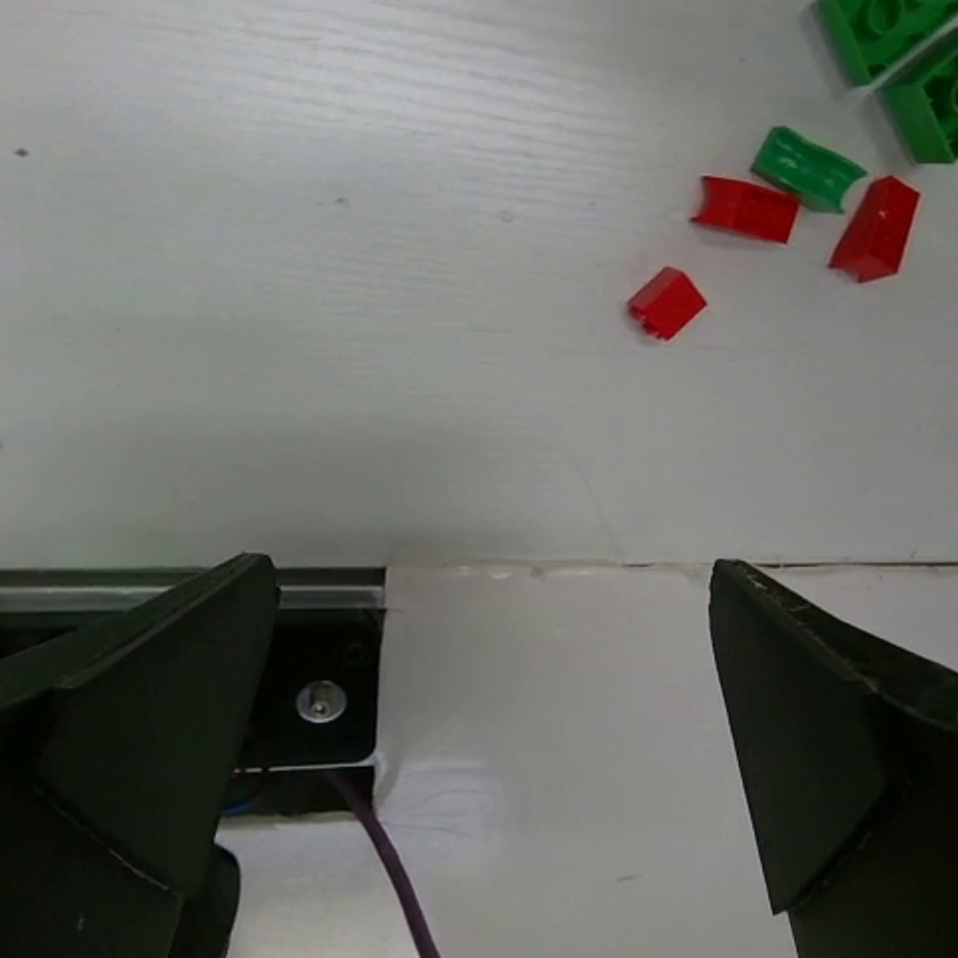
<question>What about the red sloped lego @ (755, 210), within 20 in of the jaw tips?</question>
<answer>Yes</answer>
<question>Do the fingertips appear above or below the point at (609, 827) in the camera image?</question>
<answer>Above</answer>
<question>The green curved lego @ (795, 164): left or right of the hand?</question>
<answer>Right</answer>
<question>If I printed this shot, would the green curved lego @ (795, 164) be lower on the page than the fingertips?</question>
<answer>No</answer>
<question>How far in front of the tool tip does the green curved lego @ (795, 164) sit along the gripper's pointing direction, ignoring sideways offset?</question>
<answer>6.9 in</answer>
